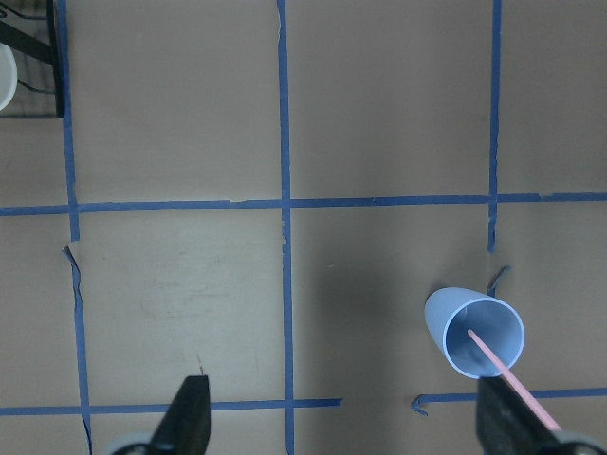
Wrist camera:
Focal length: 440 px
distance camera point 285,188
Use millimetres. 506 mm
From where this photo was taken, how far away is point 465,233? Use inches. 20.3 in
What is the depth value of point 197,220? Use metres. 0.506 m
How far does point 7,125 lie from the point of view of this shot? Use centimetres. 48.9 cm
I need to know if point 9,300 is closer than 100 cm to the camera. yes
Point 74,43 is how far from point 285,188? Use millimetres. 282 mm
